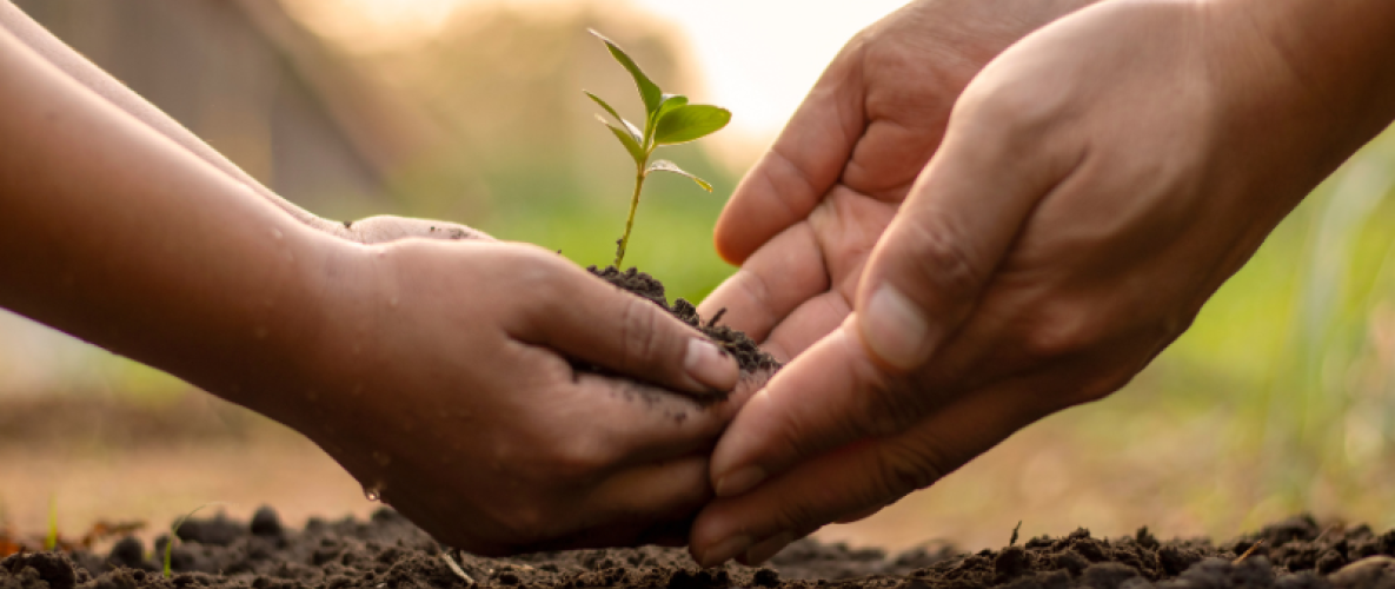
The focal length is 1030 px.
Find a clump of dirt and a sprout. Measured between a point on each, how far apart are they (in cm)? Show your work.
Clump of dirt: at (692, 318), depth ≈ 32.5 cm
Sprout: at (656, 131), depth ≈ 35.6 cm
Offset across the image ≈ 6.5 cm
Depth offset = 35.6 - 32.5 = 3.1 cm
Distance = √(offset across the image² + depth offset²) = √(6.5² + 3.1²) = 7.2 cm
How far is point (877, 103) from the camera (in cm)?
42.3
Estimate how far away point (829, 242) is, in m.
0.423
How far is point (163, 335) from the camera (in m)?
0.248
